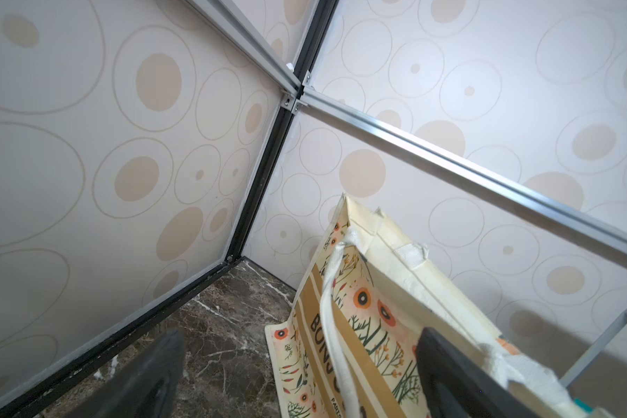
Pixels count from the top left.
### Side offset from my fingertips to the white handle strap @ (351,240)? (in centimeters) Answer in JSON. Positive means right.
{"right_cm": 6.8}

### Quick one: lateral offset from the jaws to the bag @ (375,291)? (in centimeters) Answer in JSON. Use signs: + is right.
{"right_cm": 9.5}

### Estimate how much forward motion is left before the fingertips draw level with the bag. (in centimeters) Answer in JSON.
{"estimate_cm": 14.8}

